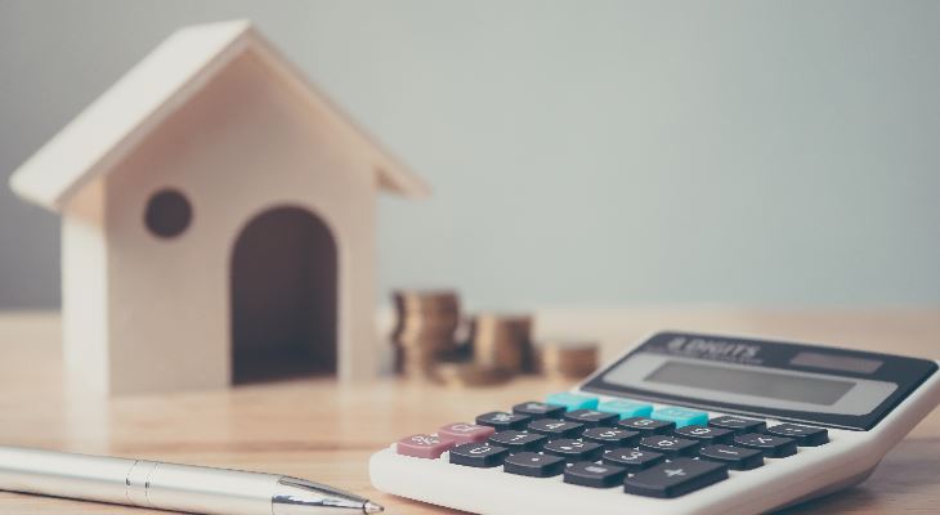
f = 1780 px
[INFO] sensor-to-house roof distance: 519 mm
[INFO] the arched doorway camera range: 666 mm
[INFO] Euclidean distance the arched doorway located at [283, 296] to the house roof located at [157, 102]: 160 mm
[INFO] the calculator keypad located at [613, 443] z-depth: 390 mm
